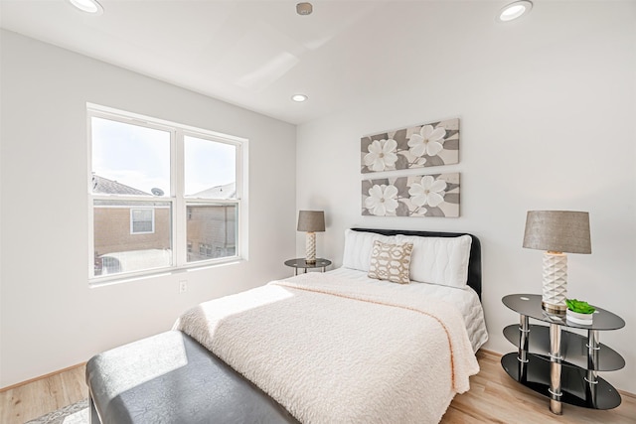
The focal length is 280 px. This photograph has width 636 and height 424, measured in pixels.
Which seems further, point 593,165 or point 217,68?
point 217,68

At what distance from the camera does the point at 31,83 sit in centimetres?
202

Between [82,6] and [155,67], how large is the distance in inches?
26.9

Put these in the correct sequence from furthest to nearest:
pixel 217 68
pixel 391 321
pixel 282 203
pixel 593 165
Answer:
pixel 282 203 > pixel 217 68 > pixel 593 165 > pixel 391 321

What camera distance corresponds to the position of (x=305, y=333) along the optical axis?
4.84ft

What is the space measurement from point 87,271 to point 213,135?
176 centimetres

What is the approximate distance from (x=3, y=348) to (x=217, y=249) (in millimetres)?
1736

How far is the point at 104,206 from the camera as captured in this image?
2465mm

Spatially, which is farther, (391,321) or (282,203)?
(282,203)

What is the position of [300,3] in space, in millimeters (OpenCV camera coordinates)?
(-103, -1231, 1651)

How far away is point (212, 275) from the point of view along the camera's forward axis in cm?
307

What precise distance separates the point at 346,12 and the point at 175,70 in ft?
5.22

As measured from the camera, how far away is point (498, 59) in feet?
7.43

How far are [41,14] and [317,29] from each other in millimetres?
1756

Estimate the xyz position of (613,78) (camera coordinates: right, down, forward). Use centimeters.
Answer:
(200, -90, 189)

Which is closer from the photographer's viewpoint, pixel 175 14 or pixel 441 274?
pixel 175 14

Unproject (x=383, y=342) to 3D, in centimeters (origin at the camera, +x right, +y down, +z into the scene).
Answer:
(32, 64, 138)

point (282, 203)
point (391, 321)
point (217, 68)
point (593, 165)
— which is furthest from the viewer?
point (282, 203)

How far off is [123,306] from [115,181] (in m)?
1.11

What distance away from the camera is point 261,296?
2.06m

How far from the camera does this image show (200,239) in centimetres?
311

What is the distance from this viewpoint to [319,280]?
2.46 metres

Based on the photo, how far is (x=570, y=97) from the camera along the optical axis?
2.04 m
